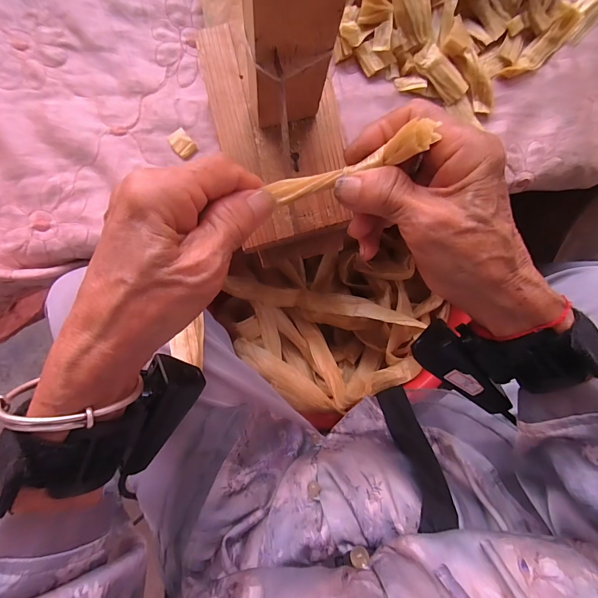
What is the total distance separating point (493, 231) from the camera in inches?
6.37

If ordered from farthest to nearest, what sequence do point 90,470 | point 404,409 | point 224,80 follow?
1. point 404,409
2. point 224,80
3. point 90,470

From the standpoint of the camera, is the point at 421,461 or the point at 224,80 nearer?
the point at 224,80

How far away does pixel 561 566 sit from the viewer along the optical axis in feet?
0.521

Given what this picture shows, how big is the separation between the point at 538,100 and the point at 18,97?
423 mm

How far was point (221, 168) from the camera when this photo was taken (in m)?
0.158

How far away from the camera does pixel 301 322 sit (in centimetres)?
40.5

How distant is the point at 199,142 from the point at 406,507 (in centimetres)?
31.7

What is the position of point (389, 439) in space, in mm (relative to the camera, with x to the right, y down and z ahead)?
(86, 134, 327)

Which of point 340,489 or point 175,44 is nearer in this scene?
point 340,489

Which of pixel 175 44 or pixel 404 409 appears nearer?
pixel 175 44

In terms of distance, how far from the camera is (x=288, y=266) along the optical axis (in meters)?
0.406

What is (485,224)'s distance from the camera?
16.1 centimetres

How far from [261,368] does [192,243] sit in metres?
0.226

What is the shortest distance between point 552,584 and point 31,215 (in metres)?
0.387

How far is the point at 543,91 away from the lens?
294mm

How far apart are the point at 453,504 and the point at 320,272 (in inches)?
10.32

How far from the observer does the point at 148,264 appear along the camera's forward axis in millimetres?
135

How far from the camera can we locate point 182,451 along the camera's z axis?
0.853ft

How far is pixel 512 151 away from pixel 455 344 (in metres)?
0.189

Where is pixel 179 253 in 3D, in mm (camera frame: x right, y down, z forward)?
(-50, -19, 145)

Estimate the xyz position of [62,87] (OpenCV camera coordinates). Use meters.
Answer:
(-0.183, -0.164, 0.266)

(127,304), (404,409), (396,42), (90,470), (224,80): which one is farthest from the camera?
(404,409)
